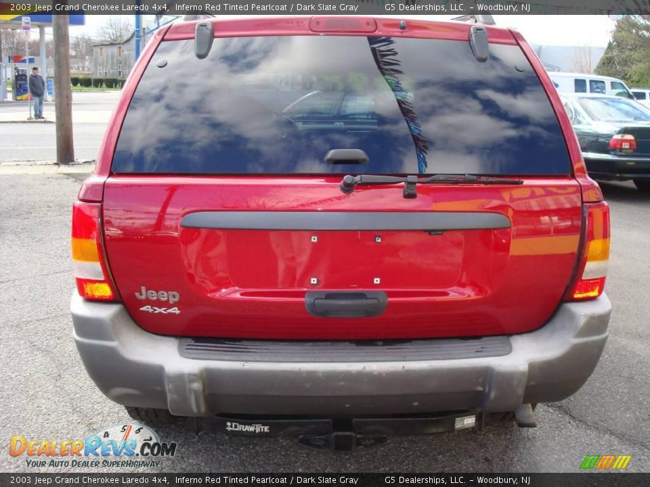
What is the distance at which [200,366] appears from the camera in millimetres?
2250

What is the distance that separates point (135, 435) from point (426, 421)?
1.54 meters

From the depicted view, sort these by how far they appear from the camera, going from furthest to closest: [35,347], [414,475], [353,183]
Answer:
1. [35,347]
2. [414,475]
3. [353,183]

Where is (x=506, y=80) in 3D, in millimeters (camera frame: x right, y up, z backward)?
(756, 682, -2594)

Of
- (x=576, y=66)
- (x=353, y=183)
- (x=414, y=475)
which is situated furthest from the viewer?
(x=576, y=66)

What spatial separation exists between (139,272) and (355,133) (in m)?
0.98

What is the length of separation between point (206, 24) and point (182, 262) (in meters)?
1.04

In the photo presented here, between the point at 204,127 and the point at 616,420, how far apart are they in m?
2.61

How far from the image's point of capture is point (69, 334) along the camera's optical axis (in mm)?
4383

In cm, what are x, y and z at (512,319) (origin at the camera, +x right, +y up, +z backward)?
(73, -30, -244)

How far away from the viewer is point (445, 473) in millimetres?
2830

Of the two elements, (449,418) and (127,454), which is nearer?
(449,418)

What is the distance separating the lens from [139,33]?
1596cm

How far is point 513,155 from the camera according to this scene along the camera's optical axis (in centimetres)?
243

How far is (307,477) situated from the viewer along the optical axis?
2.79m

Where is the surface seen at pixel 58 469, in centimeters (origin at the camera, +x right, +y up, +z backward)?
(-123, -104, -288)

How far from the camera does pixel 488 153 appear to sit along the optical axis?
241 cm

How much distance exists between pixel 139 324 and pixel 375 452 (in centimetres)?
133

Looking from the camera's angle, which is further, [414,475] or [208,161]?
[414,475]

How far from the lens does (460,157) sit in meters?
2.39

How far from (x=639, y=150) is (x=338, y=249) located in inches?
358

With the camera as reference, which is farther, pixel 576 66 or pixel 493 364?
pixel 576 66

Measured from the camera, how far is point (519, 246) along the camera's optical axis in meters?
2.36
